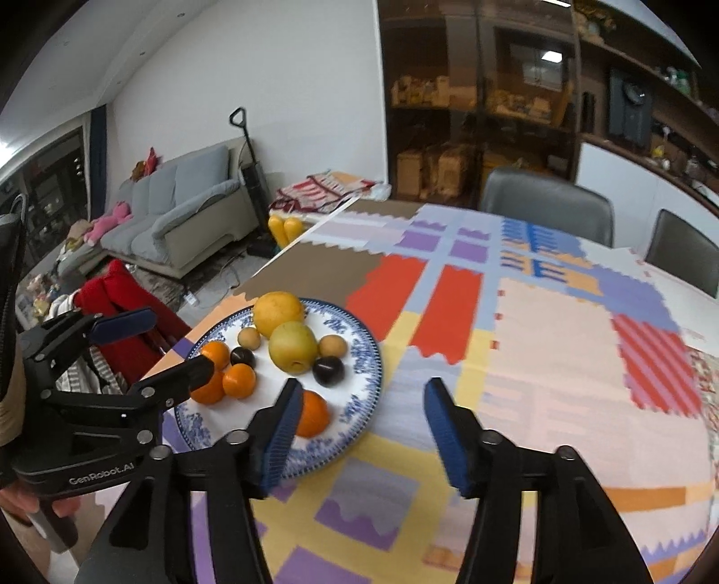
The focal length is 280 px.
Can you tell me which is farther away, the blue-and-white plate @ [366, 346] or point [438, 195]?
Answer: point [438, 195]
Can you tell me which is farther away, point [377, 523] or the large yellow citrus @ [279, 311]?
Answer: large yellow citrus @ [279, 311]
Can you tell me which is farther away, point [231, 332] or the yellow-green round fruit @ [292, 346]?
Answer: point [231, 332]
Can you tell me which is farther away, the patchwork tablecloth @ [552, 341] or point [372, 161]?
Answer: point [372, 161]
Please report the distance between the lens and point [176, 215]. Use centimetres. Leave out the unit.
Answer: 129.9
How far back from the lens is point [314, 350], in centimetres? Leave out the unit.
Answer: 24.3
